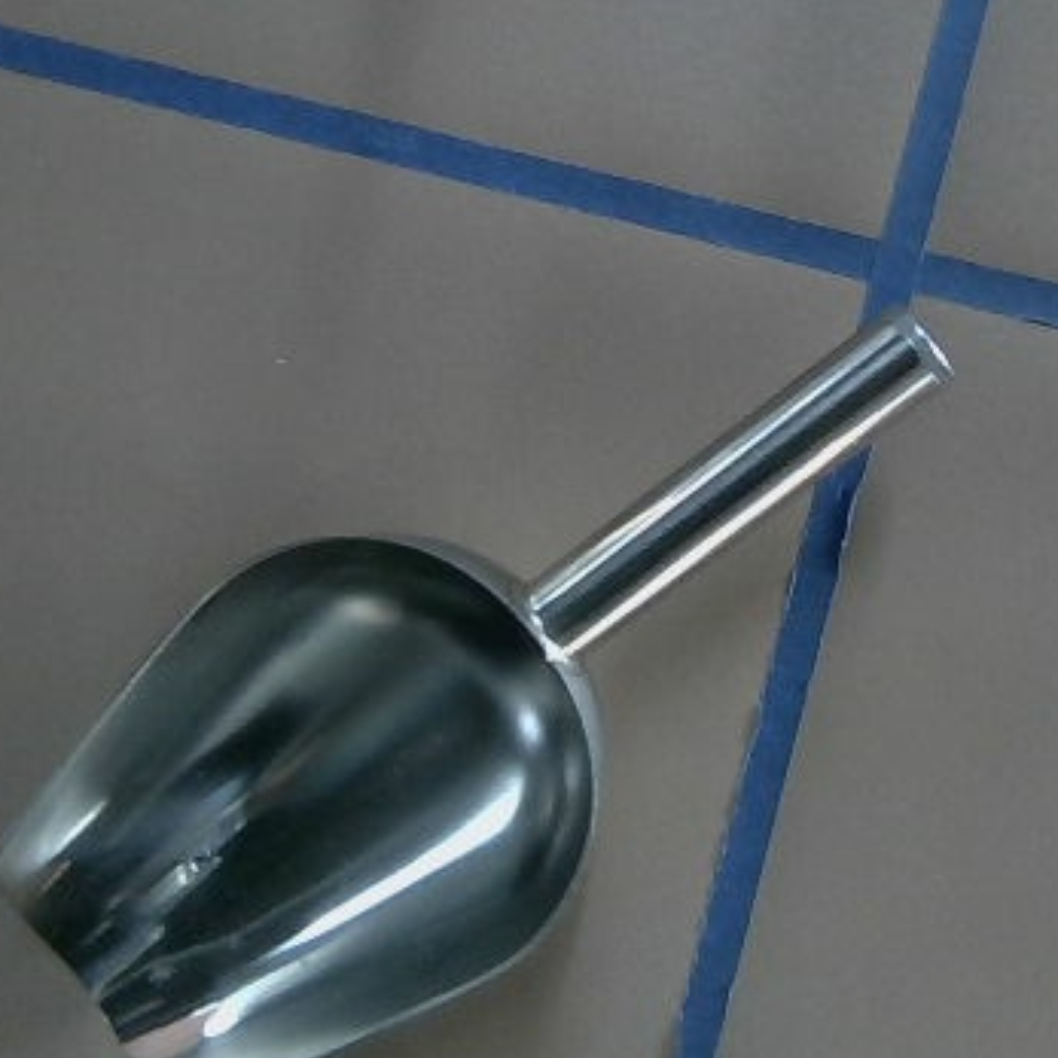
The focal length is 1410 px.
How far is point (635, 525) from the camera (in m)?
0.28
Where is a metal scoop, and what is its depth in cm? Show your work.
Pixel: (321, 818)
Endpoints: (84, 978), (943, 359)
Span in the image = sqrt((943 - 84)**2 + (978 - 359)**2) = 1059 px
True span ~ 22.8 cm
Depth = focal length * true span / span in the image = 1410 * 22.8 / 1059 = 30.4 cm
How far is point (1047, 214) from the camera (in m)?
0.32
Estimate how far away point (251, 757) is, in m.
0.30
